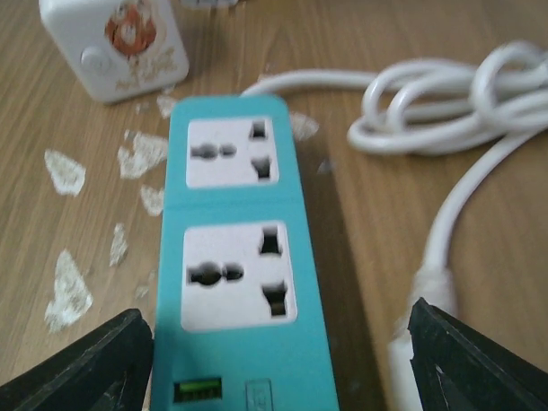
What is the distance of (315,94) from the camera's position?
194 millimetres

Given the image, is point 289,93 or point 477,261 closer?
point 477,261

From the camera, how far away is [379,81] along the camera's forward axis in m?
0.154

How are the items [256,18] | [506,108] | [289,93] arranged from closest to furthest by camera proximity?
[506,108] → [289,93] → [256,18]

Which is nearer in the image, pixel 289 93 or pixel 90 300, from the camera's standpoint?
pixel 90 300

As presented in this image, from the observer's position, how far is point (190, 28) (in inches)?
9.27

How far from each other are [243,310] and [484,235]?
0.108 metres

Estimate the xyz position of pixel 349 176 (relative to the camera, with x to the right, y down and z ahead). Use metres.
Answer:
(0.035, -0.014, 0.164)

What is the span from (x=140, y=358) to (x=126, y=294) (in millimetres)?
61

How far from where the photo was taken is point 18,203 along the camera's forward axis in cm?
16.8

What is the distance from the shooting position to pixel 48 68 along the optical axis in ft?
0.730

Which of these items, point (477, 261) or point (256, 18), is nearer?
point (477, 261)

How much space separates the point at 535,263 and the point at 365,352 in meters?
0.078

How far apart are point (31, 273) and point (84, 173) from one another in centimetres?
5.3

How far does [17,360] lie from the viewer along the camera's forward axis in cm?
13.0

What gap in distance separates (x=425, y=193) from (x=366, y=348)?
74mm

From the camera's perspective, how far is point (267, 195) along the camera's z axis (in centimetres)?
12.1

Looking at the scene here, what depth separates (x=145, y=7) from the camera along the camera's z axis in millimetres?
166

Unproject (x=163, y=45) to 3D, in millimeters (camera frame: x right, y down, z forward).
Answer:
(-58, -84, 184)

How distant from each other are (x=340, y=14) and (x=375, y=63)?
0.054m

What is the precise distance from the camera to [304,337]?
3.74 inches

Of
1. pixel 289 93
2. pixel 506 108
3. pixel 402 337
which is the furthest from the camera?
pixel 289 93

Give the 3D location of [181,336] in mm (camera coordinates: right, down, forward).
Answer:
(-25, 35, 95)
